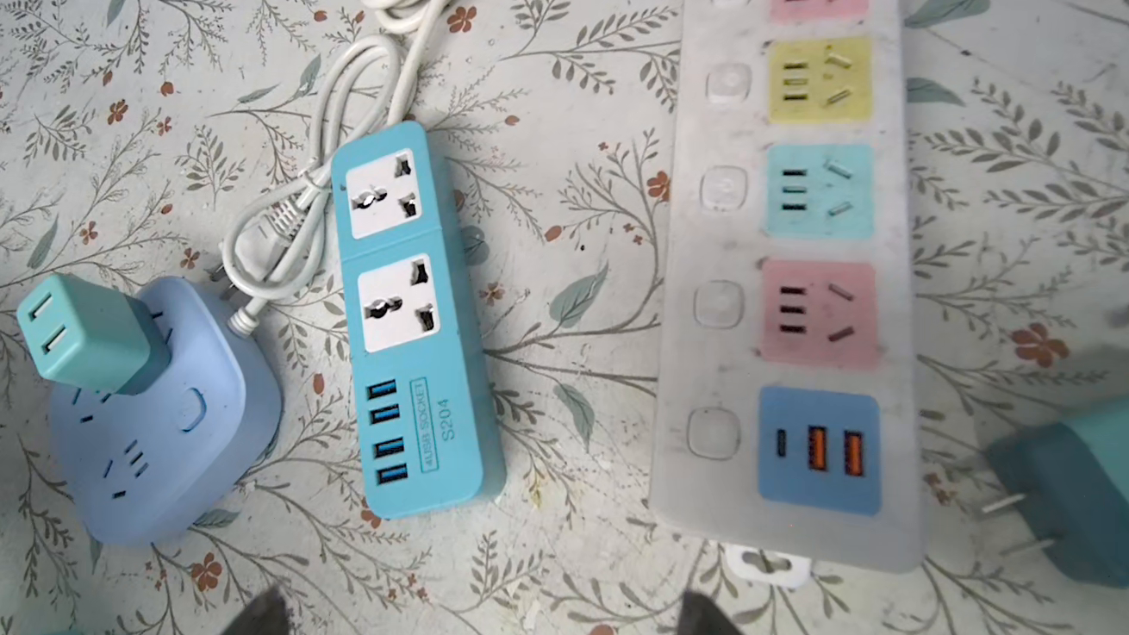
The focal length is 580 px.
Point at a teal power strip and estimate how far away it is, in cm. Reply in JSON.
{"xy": [428, 433], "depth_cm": 22.3}
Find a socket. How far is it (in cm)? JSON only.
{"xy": [814, 294], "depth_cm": 19.6}
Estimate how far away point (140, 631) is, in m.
0.27
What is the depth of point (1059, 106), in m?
0.22
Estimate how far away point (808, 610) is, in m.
0.20
